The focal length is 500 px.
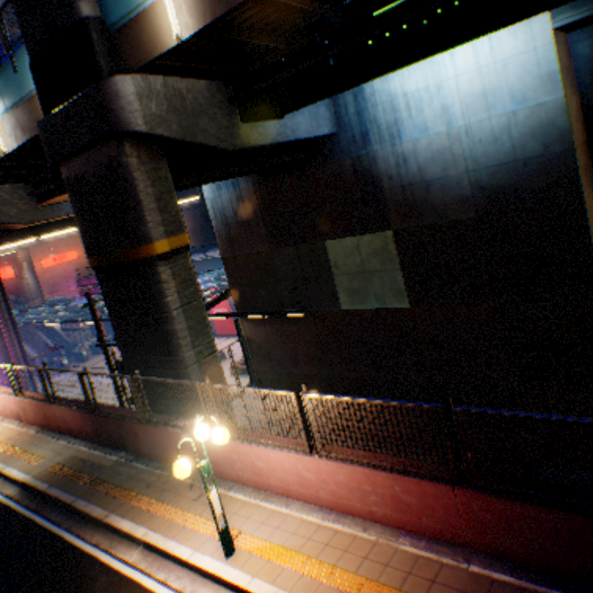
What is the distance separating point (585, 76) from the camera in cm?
1616

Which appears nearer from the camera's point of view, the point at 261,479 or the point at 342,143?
the point at 261,479

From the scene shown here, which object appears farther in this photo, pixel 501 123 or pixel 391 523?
pixel 501 123

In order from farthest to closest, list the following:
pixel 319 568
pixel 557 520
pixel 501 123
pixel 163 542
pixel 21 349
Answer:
1. pixel 21 349
2. pixel 501 123
3. pixel 163 542
4. pixel 319 568
5. pixel 557 520

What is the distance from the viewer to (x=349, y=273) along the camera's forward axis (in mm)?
20797

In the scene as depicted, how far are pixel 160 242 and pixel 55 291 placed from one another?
4876 cm

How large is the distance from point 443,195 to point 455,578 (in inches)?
506

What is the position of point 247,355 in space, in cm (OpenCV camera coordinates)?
(-276, 306, 2699)

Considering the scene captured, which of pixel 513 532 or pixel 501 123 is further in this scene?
pixel 501 123

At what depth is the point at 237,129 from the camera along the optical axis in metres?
14.5

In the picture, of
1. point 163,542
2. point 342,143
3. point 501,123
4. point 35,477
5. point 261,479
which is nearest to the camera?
point 163,542

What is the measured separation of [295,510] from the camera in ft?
30.9

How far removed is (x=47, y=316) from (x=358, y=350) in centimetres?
4563

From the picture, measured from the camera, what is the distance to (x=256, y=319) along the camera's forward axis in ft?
81.1

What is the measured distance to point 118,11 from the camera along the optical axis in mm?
11332

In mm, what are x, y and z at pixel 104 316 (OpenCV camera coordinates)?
(-22273, 2169, 55959)

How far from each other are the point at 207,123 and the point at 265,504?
9.74 meters

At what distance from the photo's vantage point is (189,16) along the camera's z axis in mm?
10260

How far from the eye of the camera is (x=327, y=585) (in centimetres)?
764

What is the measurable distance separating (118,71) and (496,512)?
39.6ft

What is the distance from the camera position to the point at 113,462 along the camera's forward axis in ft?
41.8

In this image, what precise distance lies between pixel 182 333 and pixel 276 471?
5042 mm

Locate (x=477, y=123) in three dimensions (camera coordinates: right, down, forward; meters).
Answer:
(5.62, -5.52, 16.22)
